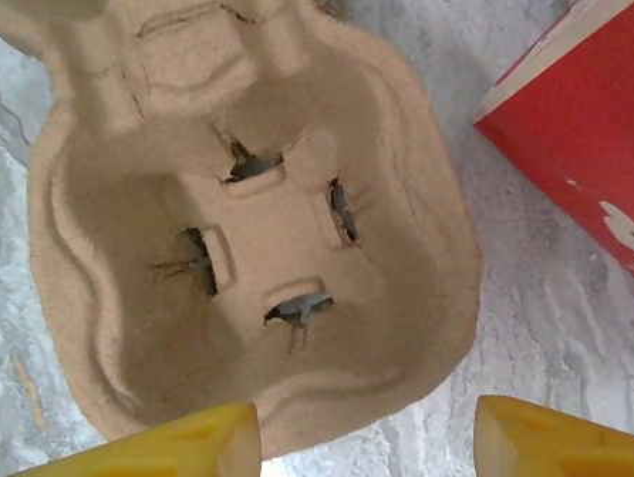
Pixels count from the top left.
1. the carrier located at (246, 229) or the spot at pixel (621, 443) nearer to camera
the spot at pixel (621, 443)
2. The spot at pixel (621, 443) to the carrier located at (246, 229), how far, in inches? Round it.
5 inches
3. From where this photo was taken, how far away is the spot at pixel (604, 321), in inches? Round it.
7 inches
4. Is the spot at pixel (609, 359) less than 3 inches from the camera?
no
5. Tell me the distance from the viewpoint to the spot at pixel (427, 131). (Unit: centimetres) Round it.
14 centimetres
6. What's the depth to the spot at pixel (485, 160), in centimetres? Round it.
19 centimetres
